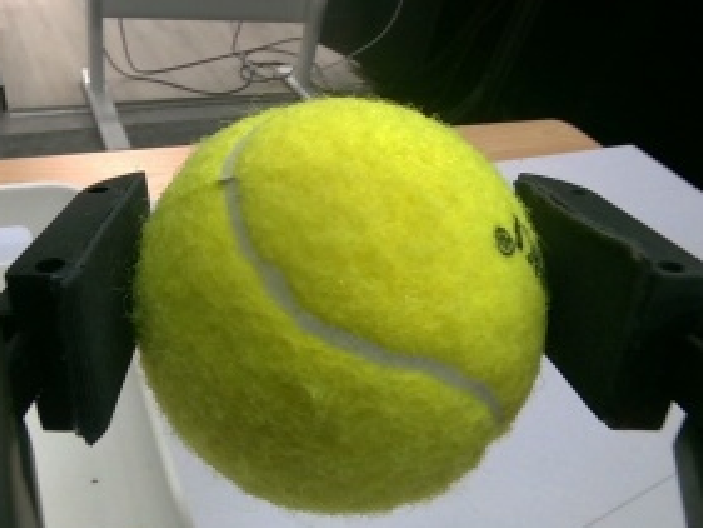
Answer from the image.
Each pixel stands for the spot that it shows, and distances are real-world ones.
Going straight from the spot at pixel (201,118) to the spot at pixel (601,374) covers 192.3 cm.
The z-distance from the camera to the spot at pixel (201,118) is 184.7 cm.
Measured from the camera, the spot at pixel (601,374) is 8.4 cm away.
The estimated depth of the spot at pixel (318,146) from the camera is 6.4 cm.
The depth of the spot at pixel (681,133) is 123.3 cm.
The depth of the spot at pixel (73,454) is 23.2 cm.
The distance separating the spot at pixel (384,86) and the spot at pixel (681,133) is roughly 109.3 cm.
